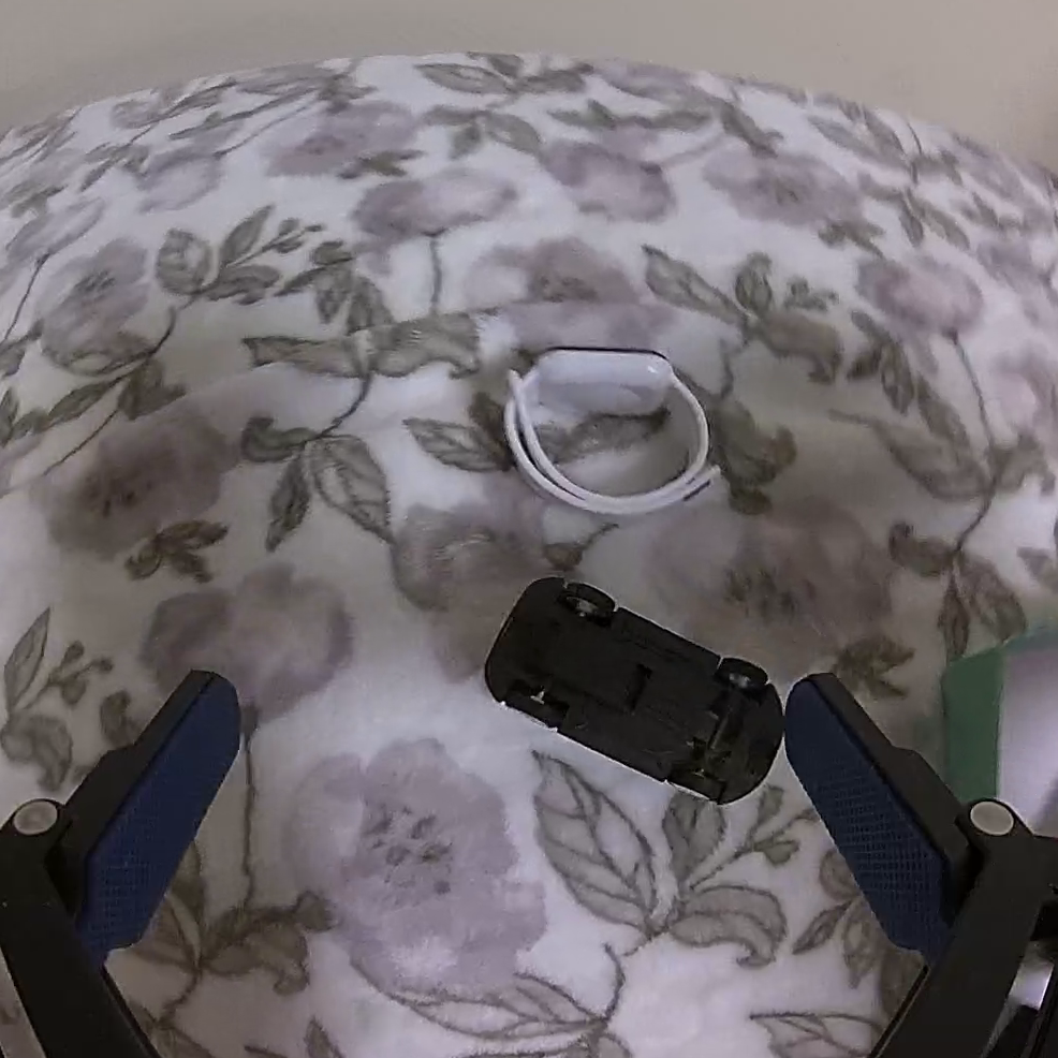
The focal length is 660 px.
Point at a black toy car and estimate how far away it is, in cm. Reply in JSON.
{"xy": [634, 702], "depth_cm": 14.8}
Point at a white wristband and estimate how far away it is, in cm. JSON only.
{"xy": [607, 431], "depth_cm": 20.4}
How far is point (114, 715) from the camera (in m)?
0.168
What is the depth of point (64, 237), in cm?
26.8
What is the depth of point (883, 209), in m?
0.255
